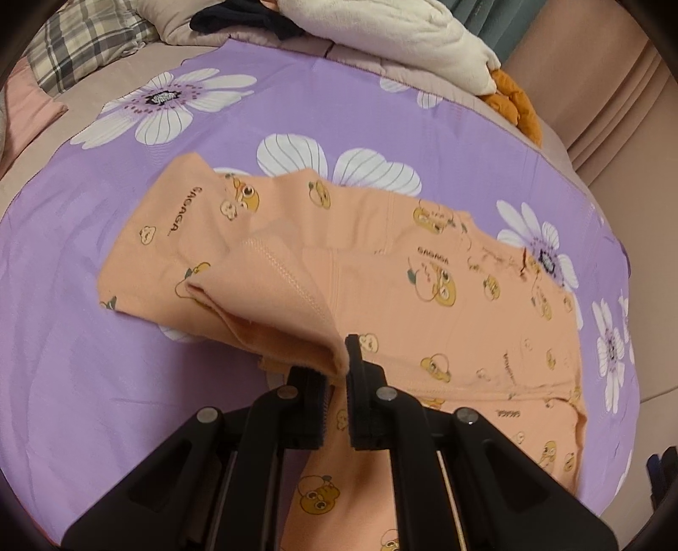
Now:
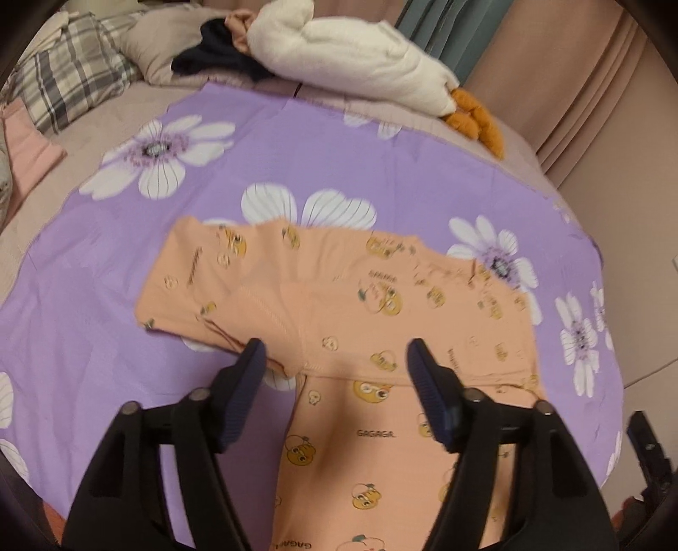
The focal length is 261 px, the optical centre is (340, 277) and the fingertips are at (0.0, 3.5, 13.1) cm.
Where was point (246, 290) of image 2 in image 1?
[258, 245]
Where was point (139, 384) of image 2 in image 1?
[103, 380]
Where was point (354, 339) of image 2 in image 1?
[401, 337]
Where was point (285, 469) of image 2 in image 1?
[296, 520]
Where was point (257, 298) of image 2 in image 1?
[273, 258]
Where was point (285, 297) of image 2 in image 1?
[310, 267]
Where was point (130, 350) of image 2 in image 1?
[93, 335]
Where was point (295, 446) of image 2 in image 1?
[312, 490]
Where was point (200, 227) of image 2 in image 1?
[203, 165]
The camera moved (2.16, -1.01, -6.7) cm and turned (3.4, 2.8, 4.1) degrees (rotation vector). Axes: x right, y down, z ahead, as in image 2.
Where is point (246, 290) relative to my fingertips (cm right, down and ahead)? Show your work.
In image 1: (258, 245)
Lens distortion: too large to triangulate
Estimated depth ≈ 18.5 cm
Right of the camera ≈ -6.9 cm
Down from the camera ≈ 1.0 cm
From the fingertips = (right, down, depth) - fingertips = (-6.9, 1.0, 18.5) - (0.0, 3.5, 13.1) = (-6.9, -2.5, 5.4) cm
If I closed now, would that point be between the fingertips? no
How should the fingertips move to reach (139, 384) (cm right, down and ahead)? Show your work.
In image 1: (103, 380)
Lens distortion: too large to triangulate
Estimated depth ≈ 14.5 cm
Right of the camera ≈ -15.7 cm
Down from the camera ≈ 8.4 cm
From the fingertips = (right, down, depth) - fingertips = (-15.7, 8.4, 14.5) - (0.0, 3.5, 13.1) = (-15.7, 4.9, 1.4) cm
If I closed now, would that point be between the fingertips? no
